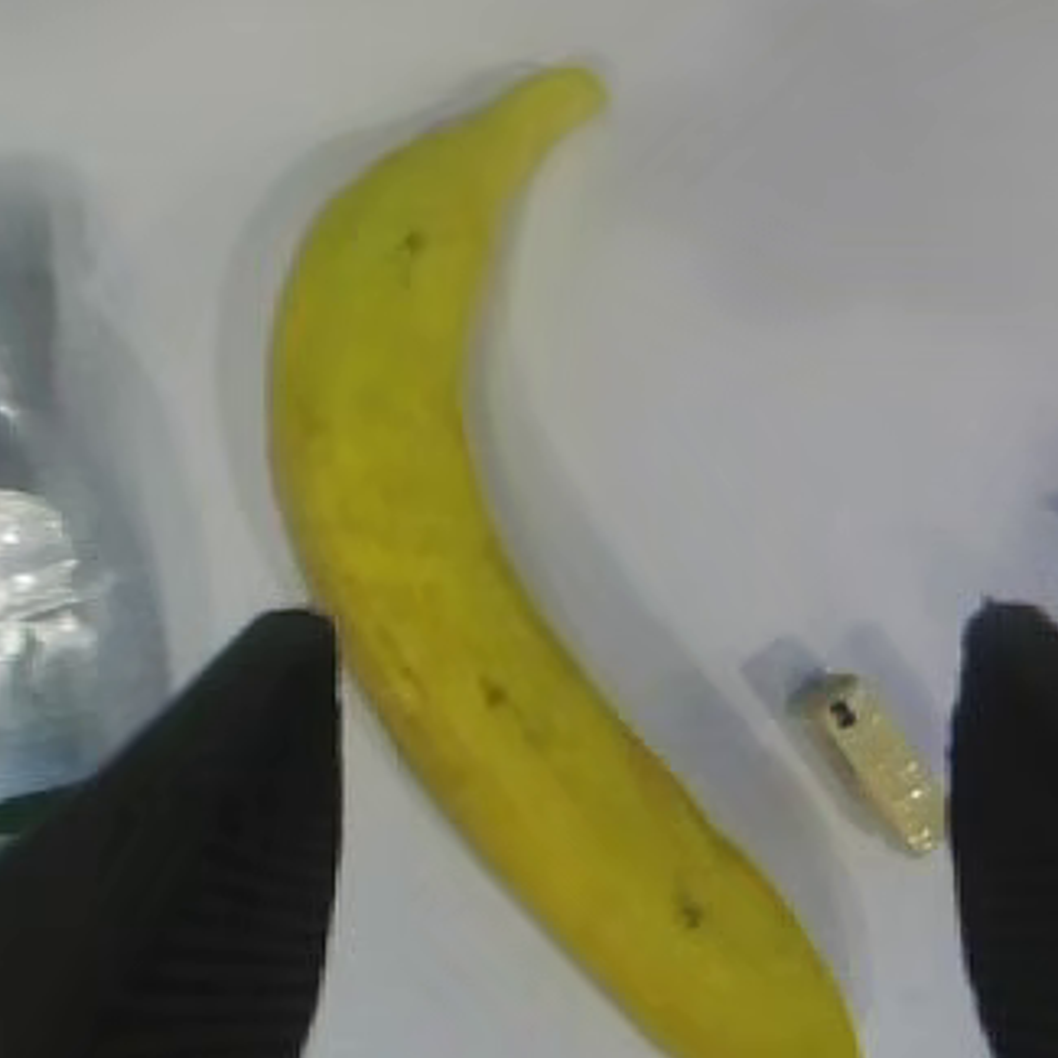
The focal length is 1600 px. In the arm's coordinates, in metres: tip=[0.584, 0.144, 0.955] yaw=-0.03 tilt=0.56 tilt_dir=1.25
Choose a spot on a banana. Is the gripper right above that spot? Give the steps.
Banana: at (499, 721)
Where the gripper would land: (479, 641)
Offset right in the picture ≈ 0.004 m
Offset up in the picture ≈ -0.013 m
Picture right, in the arm's axes = (cos(yaw), sin(yaw)) = (cos(-0.03), sin(-0.03)) = (1.000, -0.030)
Picture up, in the arm's axes = (-sin(yaw), cos(yaw)) = (0.030, 1.000)
Move = offset right × picture right + offset up × picture up = 0.004 × (1.000, -0.030) + (-0.013) × (0.030, 1.000) = (0.004, -0.013) m
Target = tip + move = (0.584, 0.144) + (0.004, -0.013) = (0.588, 0.131) m
Length of the move = √(0.004² + (-0.013)²) = 0.014 m
Lined up (within 0.02 m)? 0.014 < 0.02, so yes
